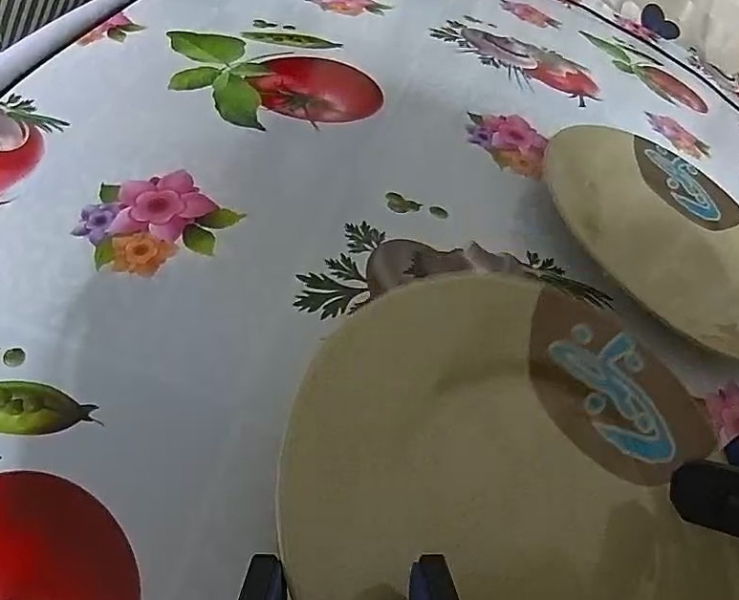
Q1. Estimate the distance from the camera to the spot at 96,53. Round it.
A1. Roughly 27 centimetres from the viewpoint.

Q2. Is the spot at 736,187 nearer than 20 centimetres to the camera or not?
A2. no

Q3. checking depth order, the spot at 559,93 or the spot at 342,523 nearer the camera?
A3. It's the spot at 342,523.

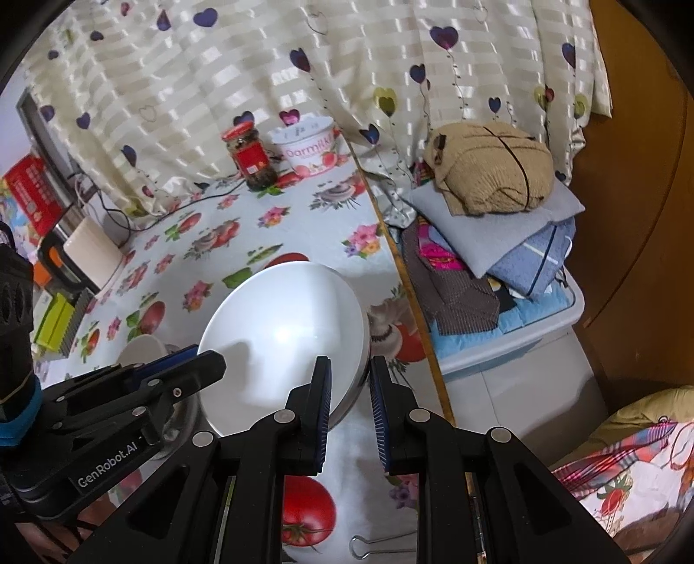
Q4. Estimate the distance from the camera to the spot at 285,255. Round it.
A4. Roughly 33 centimetres from the viewpoint.

Q5. Is the spot at 266,228 nearer than 48 centimetres to the camera or not?
A5. yes

Q6. checking depth order, the spot at 318,431 or the spot at 358,160 nearer the camera?
A6. It's the spot at 318,431.

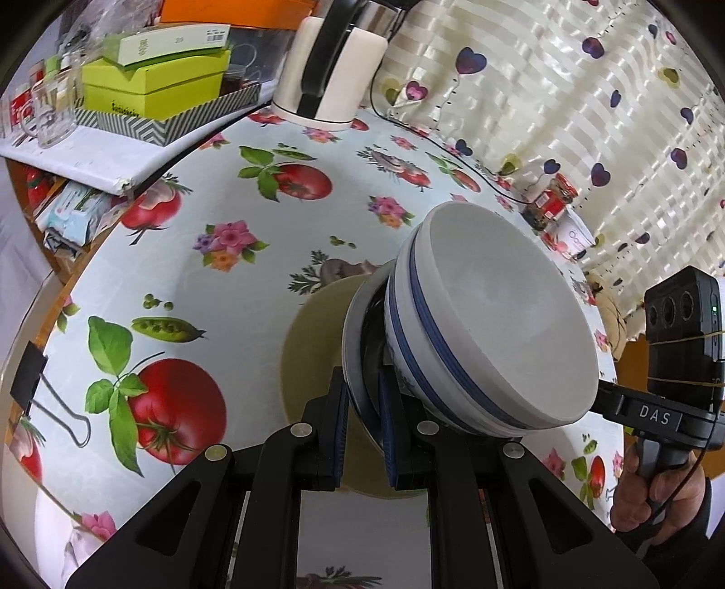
Q7. Estimate the distance from the camera to the spot at 480,158. Round it.
A7. Roughly 55 centimetres from the viewpoint.

Q8. Is the spot at 384,200 nearer than 19 centimetres to the camera or not?
A8. no

Q9. checking depth order, the spot at 417,424 or the spot at 321,283 nearer the camera?
A9. It's the spot at 417,424.

